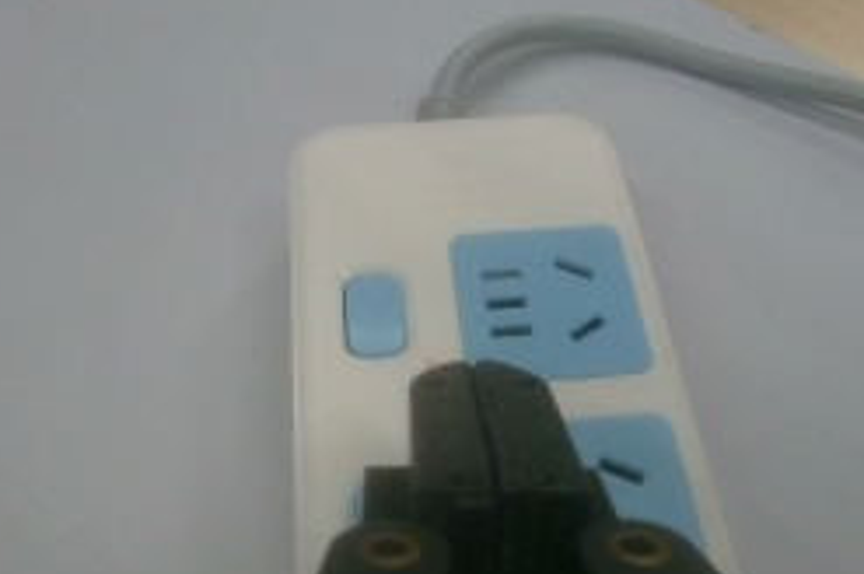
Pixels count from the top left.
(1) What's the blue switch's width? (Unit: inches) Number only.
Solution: 0.4
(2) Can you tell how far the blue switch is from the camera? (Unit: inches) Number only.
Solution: 5.8
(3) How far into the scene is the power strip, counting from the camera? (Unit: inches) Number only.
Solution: 5.9
